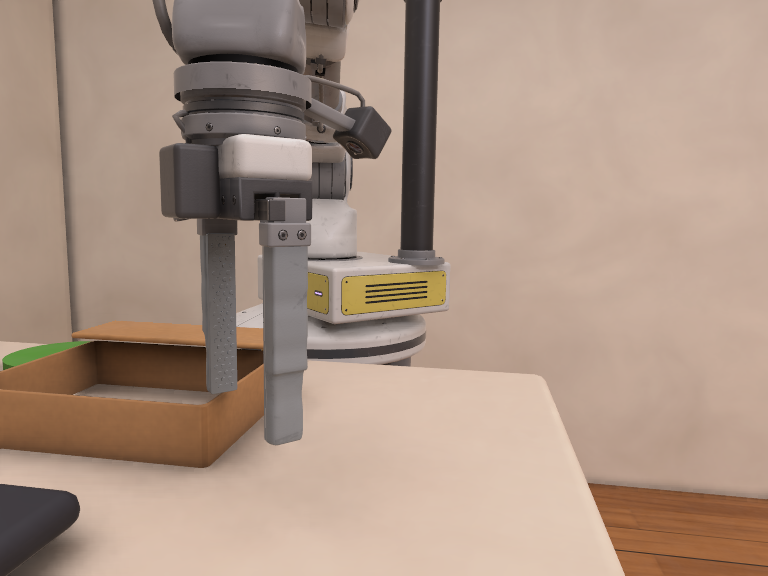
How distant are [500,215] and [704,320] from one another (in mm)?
787

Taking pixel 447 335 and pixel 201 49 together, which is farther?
pixel 447 335

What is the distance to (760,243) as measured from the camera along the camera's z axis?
1.858 meters

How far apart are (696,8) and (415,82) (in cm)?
149.7

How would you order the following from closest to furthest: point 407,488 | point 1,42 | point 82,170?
point 407,488 → point 1,42 → point 82,170

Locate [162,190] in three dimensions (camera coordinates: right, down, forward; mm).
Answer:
(-113, -50, 284)

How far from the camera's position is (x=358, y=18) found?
6.492 ft

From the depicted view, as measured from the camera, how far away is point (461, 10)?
1.918 meters

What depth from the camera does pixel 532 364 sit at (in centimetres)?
203.6

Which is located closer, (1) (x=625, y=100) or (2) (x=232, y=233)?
(2) (x=232, y=233)

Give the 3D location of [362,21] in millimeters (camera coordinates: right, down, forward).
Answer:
(-77, -950, 1978)

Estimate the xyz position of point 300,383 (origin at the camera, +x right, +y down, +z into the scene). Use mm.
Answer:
(-41, 47, 275)

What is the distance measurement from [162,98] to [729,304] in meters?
2.195

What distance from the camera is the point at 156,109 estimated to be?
7.046 feet

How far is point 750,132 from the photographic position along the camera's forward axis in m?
1.820

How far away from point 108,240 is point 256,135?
226.0 cm

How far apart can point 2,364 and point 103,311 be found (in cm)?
190.1

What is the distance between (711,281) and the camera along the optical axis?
6.228 feet

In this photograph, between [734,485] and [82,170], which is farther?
[82,170]

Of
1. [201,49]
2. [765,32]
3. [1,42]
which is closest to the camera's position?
[201,49]

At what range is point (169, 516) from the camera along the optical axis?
290 mm

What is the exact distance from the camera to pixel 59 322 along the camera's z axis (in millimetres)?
2243

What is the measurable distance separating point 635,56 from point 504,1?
1.560 ft
